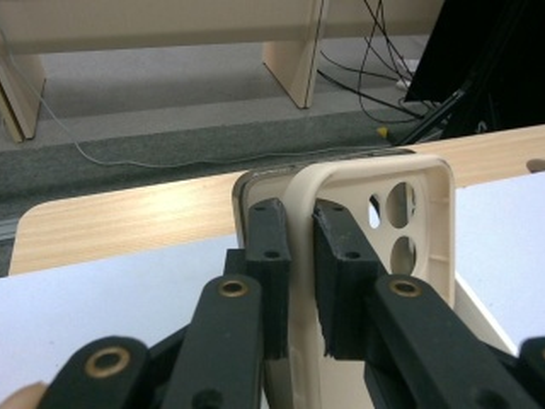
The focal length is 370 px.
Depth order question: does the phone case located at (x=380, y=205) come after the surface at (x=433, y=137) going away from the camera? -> no
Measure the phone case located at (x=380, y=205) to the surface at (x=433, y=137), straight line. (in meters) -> The distance is about 1.483 meters.
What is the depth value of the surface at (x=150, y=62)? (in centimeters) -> Maybe 208.7 centimeters.
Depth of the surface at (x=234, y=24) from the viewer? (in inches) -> Around 57.1 inches.
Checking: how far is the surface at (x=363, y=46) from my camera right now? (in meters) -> Close to 2.348 meters.
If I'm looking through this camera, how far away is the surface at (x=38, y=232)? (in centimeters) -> Close to 30.5 centimeters.
